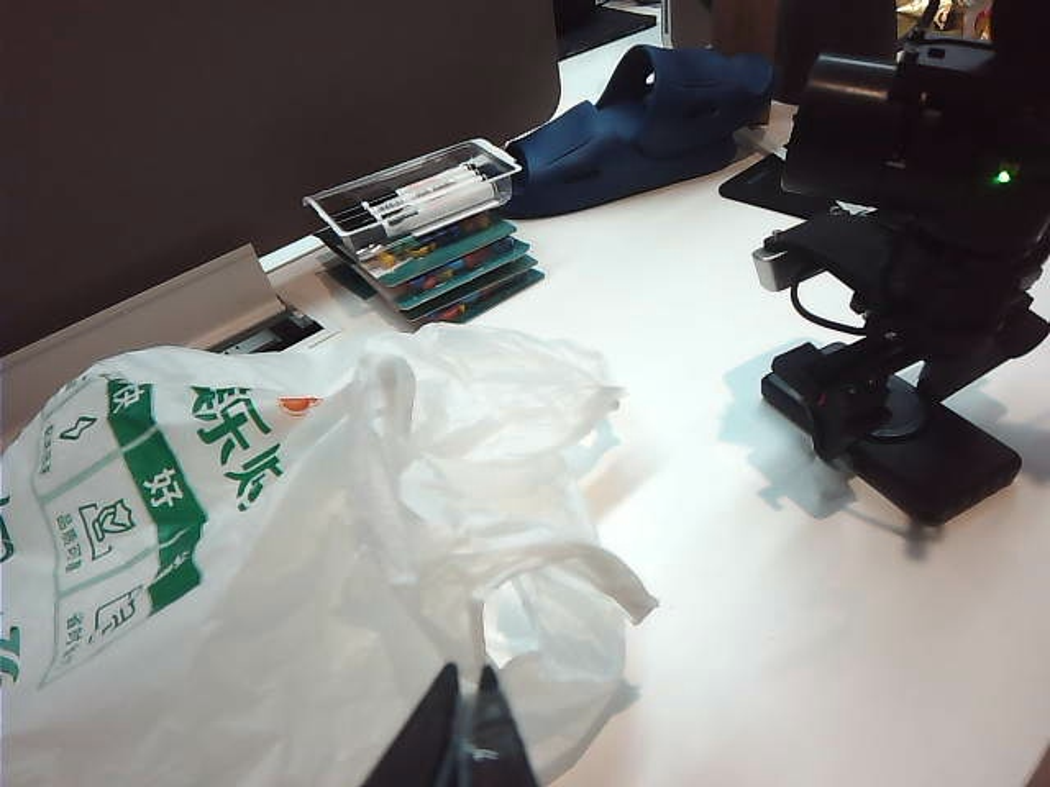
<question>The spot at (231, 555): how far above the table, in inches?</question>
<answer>5.5</answer>
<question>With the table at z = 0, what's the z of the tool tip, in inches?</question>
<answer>9.9</answer>
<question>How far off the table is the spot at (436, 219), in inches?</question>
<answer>2.4</answer>
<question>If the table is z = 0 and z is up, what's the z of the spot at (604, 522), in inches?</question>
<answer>0.0</answer>
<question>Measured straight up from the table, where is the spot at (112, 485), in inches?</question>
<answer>5.2</answer>
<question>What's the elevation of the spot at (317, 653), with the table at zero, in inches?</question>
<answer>3.6</answer>
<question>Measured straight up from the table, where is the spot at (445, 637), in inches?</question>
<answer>4.9</answer>
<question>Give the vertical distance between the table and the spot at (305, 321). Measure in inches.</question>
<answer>0.0</answer>
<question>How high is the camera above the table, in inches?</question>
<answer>13.4</answer>
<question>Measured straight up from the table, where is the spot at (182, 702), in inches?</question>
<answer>4.5</answer>
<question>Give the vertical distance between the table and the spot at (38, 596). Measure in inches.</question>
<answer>4.6</answer>
